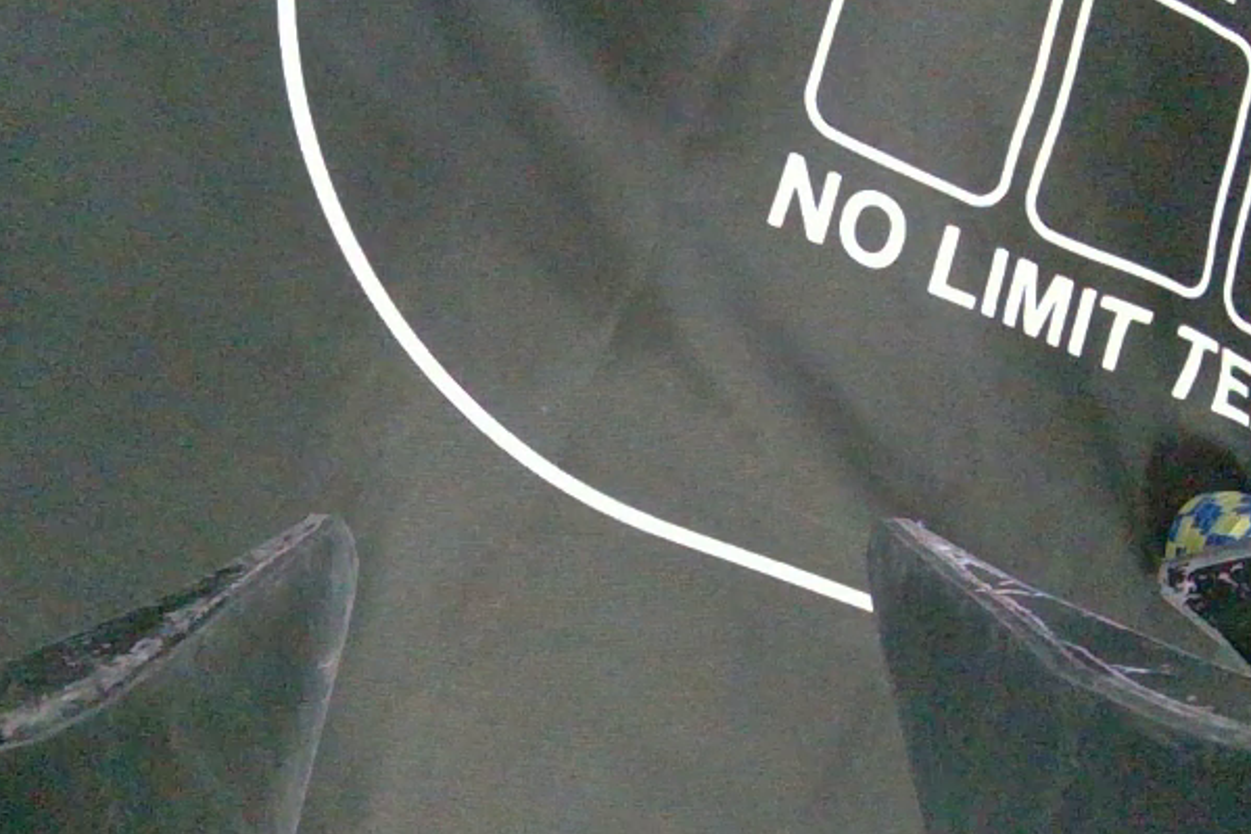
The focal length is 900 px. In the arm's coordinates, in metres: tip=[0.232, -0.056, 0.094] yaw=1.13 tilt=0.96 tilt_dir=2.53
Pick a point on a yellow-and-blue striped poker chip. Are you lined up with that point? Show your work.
Yellow-and-blue striped poker chip: at (1220, 517)
Where the gripper would land if it went straight down: (522, 521)
Offset right in the image ≈ 0.213 m
Offset up in the image ≈ -0.001 m
Image right, in the arm's axes = (cos(yaw), sin(yaw)) = (cos(1.13), sin(1.13)) = (0.427, 0.904)
Image up, in the arm's axes = (-sin(yaw), cos(yaw)) = (-0.904, 0.427)
Move = offset right × image right + offset up × image up = 0.213 × (0.427, 0.904) + (-0.001) × (-0.904, 0.427) = (0.092, 0.192) m
Goal = tip + move = (0.232, -0.056) + (0.092, 0.192) = (0.324, 0.136) m
Distance to move = √(0.092² + 0.192²) = 0.213 m
Lined up (within 0.02 m)? 0.213 ≥ 0.02, so no
